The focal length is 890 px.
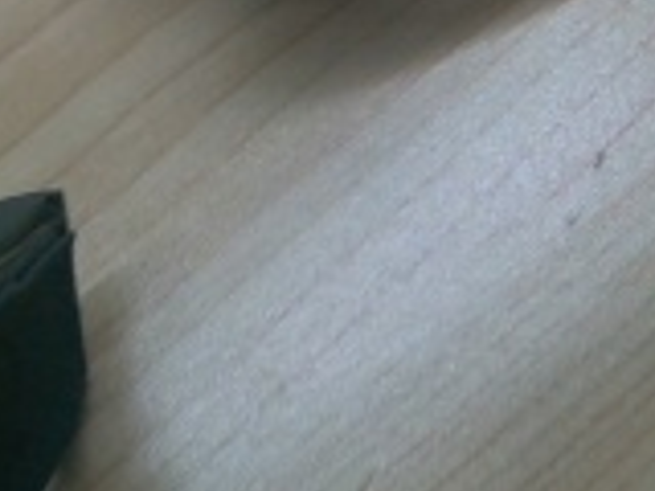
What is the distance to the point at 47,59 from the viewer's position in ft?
0.401

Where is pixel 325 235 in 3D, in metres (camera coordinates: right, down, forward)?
(0.000, -0.001, 0.112)

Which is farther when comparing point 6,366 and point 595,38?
point 595,38

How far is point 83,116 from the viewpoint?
0.389 ft

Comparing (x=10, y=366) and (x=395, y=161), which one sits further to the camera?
(x=395, y=161)

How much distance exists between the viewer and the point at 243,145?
117mm

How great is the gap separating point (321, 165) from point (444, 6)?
31mm

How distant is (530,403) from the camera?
0.103 metres

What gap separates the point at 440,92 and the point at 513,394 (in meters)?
0.042

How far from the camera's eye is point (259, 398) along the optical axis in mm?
104

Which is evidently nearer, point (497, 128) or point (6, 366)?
point (6, 366)

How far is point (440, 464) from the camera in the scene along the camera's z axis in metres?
0.100

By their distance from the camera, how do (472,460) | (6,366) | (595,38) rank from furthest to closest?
(595,38), (472,460), (6,366)

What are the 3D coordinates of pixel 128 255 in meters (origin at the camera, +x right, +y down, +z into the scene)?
(-0.024, 0.001, 0.111)

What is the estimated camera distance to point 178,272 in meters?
0.110

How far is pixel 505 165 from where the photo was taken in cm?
11.5

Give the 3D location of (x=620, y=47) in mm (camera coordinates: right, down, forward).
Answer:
(41, -28, 122)

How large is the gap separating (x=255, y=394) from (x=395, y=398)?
0.053 ft

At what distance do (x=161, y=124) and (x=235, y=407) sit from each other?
3.9cm

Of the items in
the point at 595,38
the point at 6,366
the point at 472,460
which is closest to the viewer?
the point at 6,366

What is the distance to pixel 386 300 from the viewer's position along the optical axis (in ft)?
0.355

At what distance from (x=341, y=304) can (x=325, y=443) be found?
0.017m
